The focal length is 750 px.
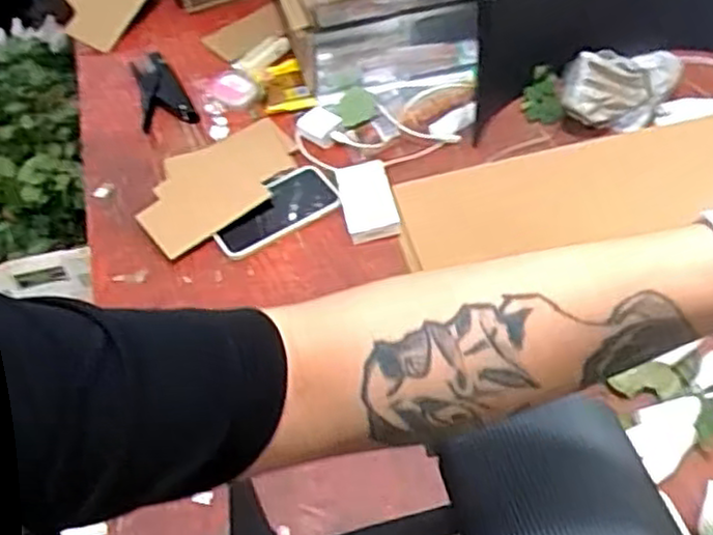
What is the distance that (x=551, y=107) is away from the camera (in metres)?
0.99

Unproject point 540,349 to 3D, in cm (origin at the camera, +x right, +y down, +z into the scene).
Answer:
(7.5, 3.4, 30.4)

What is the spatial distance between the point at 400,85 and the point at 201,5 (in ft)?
1.29

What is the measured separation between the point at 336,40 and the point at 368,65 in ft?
0.20

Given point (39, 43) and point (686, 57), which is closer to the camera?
point (686, 57)

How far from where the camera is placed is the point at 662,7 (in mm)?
989

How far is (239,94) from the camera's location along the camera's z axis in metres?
1.06

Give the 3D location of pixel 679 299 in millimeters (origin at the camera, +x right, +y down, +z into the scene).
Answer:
(121, 12, 281)

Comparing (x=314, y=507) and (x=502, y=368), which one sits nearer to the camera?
(x=502, y=368)

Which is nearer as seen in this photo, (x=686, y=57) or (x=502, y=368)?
(x=502, y=368)

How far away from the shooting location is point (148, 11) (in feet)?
4.11

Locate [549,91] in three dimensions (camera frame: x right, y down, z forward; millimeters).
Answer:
(269, -244, 1039)

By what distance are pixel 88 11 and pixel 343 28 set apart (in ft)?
1.73

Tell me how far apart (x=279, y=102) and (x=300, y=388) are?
2.504 feet

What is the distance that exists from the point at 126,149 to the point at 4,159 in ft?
4.42

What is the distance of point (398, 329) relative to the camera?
0.33 meters

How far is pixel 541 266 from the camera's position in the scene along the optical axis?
313 millimetres

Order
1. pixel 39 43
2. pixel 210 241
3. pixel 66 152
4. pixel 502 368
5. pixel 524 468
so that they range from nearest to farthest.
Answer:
1. pixel 502 368
2. pixel 524 468
3. pixel 210 241
4. pixel 66 152
5. pixel 39 43

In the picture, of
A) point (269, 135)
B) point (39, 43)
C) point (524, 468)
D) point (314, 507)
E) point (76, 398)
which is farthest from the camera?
point (39, 43)

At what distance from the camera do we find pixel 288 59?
43.08 inches

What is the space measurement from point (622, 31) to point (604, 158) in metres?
0.21

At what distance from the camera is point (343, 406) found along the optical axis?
33.4 centimetres

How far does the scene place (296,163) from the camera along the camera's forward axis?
3.187 ft
